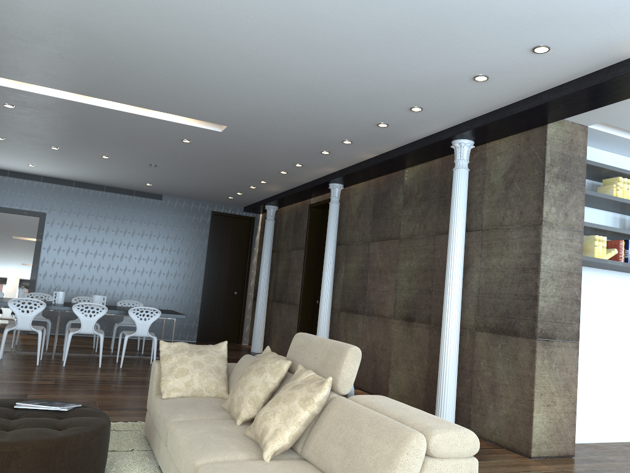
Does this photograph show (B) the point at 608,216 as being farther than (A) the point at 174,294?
No

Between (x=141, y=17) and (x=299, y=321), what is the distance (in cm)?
652

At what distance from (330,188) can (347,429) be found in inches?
238

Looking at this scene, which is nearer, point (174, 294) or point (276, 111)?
point (276, 111)

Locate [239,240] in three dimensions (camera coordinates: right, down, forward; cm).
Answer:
(-167, 9, 1212)

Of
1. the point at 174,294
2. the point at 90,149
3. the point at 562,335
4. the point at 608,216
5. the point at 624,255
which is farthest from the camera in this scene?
the point at 174,294

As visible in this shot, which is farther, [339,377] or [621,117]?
[621,117]

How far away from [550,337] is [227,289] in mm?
8214

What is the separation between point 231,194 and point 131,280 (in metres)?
2.71

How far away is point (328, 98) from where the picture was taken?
5008 millimetres

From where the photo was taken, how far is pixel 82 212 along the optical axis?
10.8m

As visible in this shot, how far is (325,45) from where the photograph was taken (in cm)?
396

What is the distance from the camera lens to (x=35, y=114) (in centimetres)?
643

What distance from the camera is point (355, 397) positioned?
2.82 meters

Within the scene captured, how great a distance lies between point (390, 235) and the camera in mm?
7099

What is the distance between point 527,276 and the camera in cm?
488

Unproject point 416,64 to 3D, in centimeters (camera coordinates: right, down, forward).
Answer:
(77, -130, 415)

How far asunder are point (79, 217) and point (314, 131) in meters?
6.63

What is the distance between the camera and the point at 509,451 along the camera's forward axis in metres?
4.80

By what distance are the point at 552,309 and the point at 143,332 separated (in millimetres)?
5197

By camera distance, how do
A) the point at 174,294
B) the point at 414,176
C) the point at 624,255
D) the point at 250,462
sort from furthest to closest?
1. the point at 174,294
2. the point at 414,176
3. the point at 624,255
4. the point at 250,462

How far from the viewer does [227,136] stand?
21.6 ft

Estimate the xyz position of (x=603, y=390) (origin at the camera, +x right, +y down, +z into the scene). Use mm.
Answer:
(2936, 1560, 5545)
